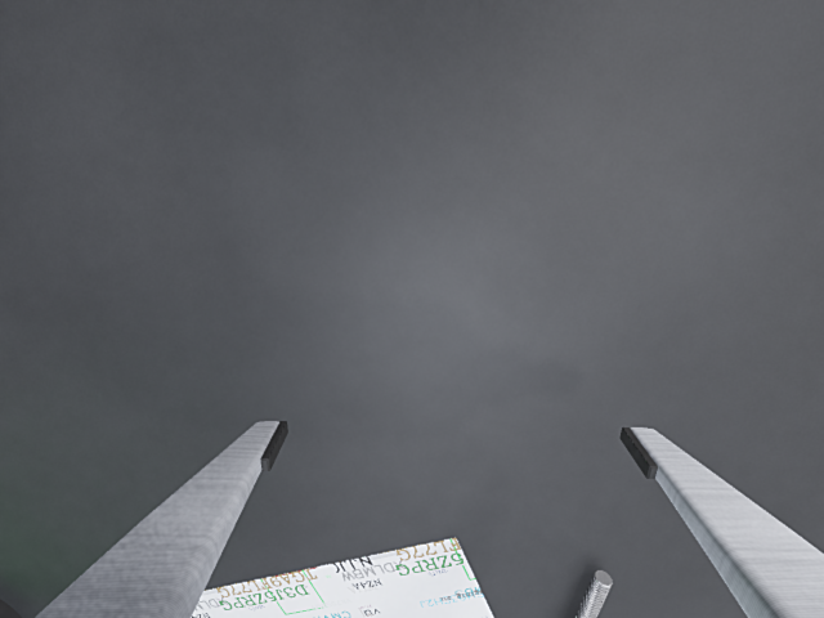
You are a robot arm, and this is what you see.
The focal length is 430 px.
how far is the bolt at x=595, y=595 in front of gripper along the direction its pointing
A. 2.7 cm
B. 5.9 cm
A
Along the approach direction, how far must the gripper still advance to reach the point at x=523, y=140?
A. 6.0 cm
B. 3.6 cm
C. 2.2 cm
B
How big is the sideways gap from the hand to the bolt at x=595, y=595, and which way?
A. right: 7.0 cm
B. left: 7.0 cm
A
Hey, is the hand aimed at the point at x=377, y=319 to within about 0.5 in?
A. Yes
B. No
B
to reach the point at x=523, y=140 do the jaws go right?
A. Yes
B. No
A
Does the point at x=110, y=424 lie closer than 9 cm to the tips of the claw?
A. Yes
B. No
B
